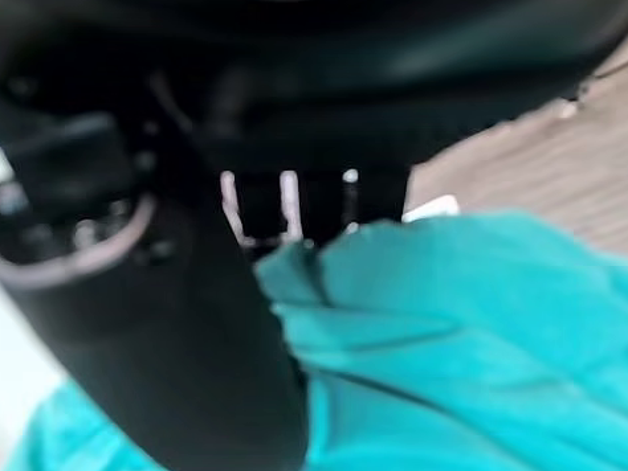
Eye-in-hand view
Along the camera's viewing axis, the surface at (262, 402) is 7.9 cm out.
The camera sees the surface at (77, 373) at a depth of 6.6 cm.
Of the surface at (228, 405) and the surface at (384, 250), the camera is farther from the surface at (384, 250).
The depth of the surface at (463, 242) is 11.1 cm.
The actual distance between the surface at (77, 373) and the surface at (547, 410) is close to 9.6 cm.
The z-distance from the camera to the surface at (216, 454) is 8.0 cm.
From the surface at (384, 250) to the surface at (262, 402) it is 5.0 cm.
A string stretched from the surface at (463, 242) to the surface at (228, 405) would measure 7.5 cm.
